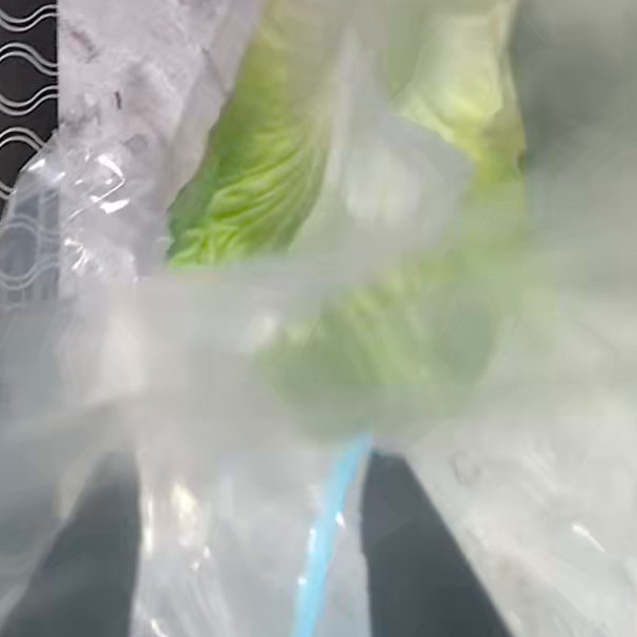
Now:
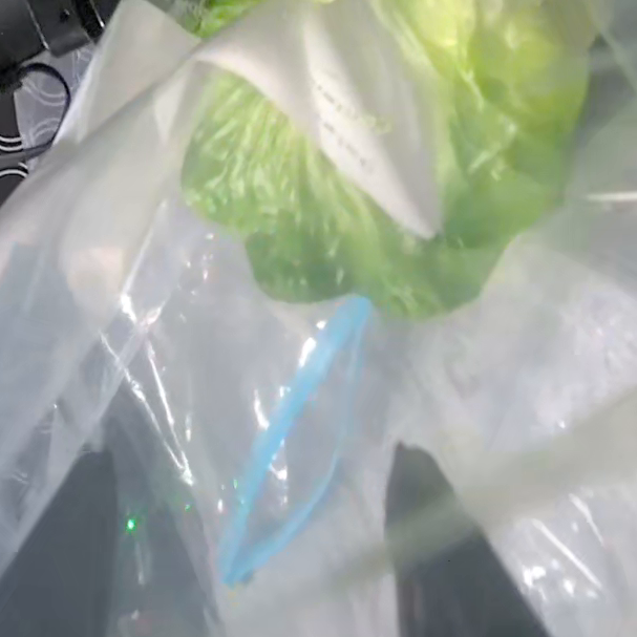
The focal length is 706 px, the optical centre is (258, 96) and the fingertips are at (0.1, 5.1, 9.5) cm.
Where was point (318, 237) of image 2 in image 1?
[344, 356]
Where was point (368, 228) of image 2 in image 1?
[386, 336]
